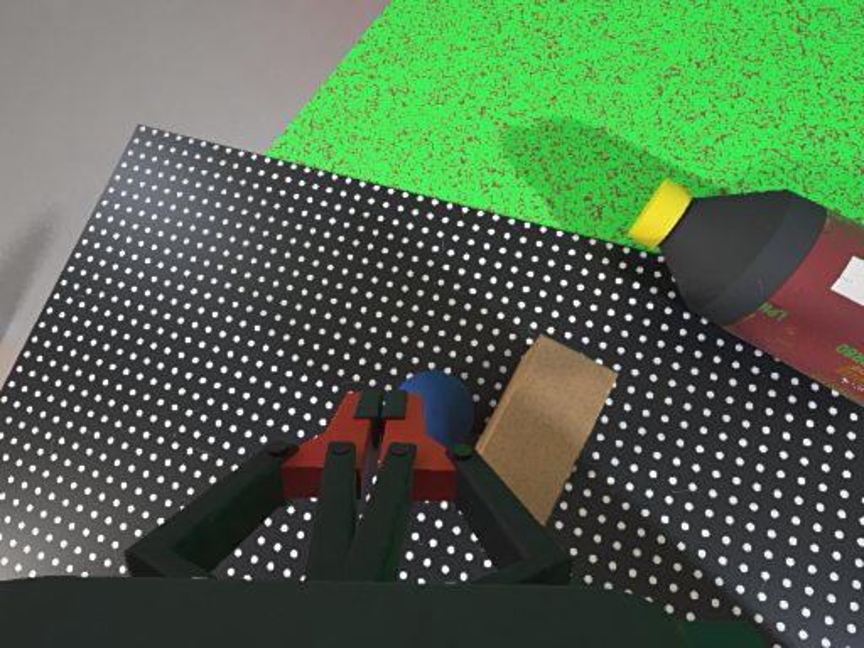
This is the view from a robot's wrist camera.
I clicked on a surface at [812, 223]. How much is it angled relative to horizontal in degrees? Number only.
12
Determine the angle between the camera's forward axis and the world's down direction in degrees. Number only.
14
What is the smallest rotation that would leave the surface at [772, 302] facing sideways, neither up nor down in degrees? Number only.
38
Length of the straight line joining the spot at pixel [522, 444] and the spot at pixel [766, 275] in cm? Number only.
12
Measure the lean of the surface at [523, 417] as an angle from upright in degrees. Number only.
90
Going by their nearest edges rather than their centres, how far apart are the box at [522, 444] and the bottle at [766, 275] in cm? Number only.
6
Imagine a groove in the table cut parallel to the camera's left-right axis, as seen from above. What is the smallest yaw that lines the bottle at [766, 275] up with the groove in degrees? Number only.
34
